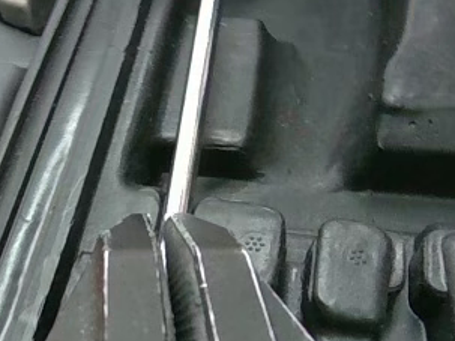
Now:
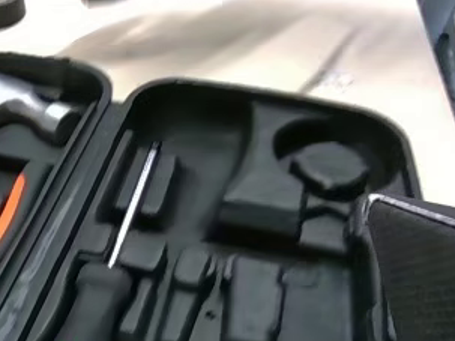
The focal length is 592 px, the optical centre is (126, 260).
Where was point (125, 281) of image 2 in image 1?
hidden
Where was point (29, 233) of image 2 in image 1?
out of view
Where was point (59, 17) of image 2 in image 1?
out of view
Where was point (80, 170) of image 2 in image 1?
[79, 75]
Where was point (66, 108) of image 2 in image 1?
out of view
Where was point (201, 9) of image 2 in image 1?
out of view
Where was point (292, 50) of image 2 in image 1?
out of view
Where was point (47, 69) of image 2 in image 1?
out of view
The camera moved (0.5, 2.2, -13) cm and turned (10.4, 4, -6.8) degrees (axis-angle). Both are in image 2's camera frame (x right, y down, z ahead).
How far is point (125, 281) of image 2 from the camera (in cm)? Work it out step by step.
In image 1: hidden, so can't triangulate
Depth: about 22.5 cm
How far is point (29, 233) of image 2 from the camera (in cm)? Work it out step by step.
In image 1: out of view, so can't triangulate
Depth: about 23.7 cm
